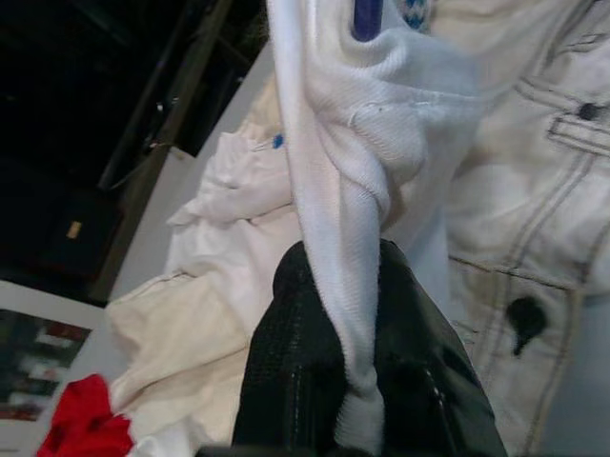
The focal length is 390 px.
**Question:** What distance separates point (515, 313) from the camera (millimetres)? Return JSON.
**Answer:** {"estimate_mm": 191}

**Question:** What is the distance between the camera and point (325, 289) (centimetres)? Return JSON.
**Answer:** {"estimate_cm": 6.2}

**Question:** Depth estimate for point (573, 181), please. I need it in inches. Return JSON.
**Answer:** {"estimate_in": 7.8}

